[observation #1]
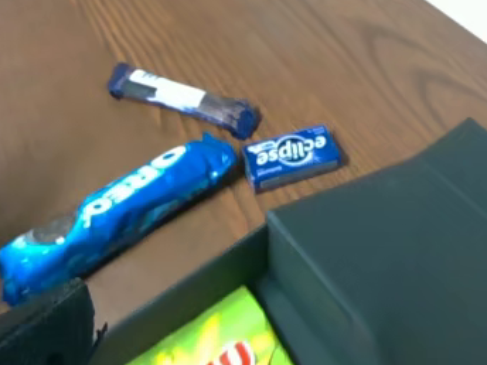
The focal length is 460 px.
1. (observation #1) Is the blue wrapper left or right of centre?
left
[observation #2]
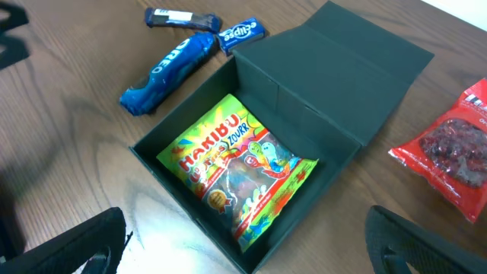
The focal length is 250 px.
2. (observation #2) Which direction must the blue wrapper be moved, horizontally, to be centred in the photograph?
right
